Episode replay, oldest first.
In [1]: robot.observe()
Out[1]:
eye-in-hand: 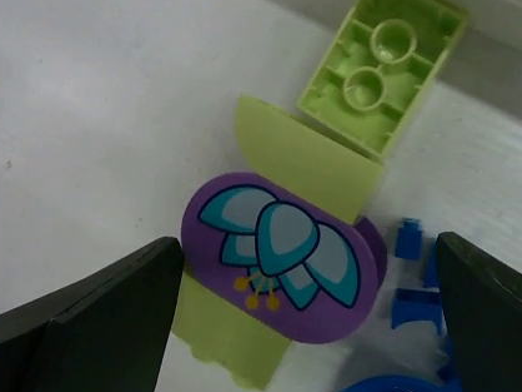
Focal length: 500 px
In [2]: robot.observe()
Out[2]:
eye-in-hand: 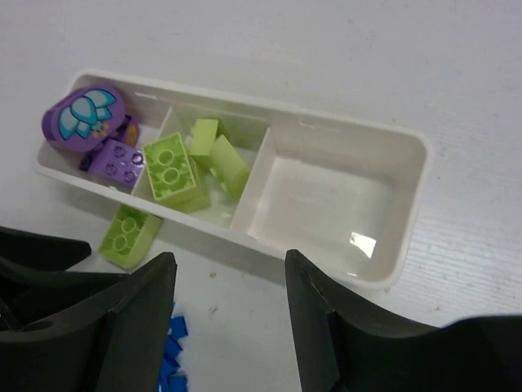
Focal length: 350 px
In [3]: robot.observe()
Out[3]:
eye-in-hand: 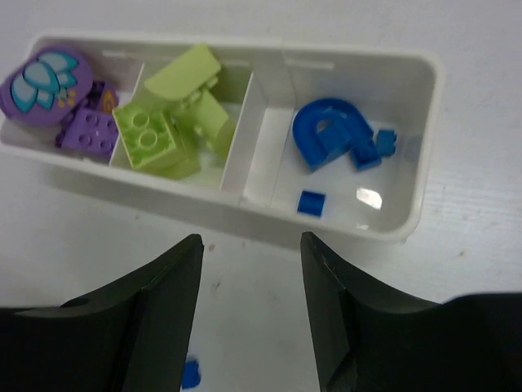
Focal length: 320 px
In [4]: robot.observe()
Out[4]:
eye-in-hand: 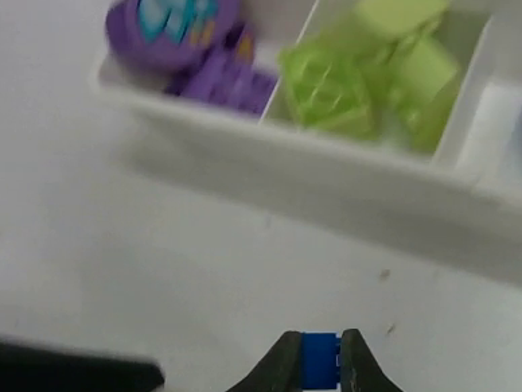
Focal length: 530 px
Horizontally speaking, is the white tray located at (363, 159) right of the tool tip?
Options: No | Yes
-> Yes
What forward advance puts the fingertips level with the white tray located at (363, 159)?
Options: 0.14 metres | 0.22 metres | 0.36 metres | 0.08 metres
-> 0.08 metres
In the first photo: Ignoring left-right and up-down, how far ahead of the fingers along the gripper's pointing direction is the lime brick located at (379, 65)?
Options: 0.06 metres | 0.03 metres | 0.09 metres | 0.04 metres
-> 0.04 metres
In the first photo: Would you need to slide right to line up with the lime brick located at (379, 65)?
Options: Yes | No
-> Yes
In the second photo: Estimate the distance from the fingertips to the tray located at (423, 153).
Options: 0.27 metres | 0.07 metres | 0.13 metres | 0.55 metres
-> 0.13 metres
